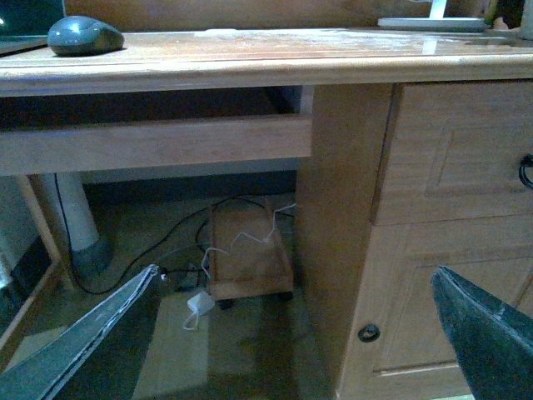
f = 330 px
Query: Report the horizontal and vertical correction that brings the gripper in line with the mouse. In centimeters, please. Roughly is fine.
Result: left: 22 cm, up: 5 cm
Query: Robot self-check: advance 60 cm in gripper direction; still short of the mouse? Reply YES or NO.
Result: NO
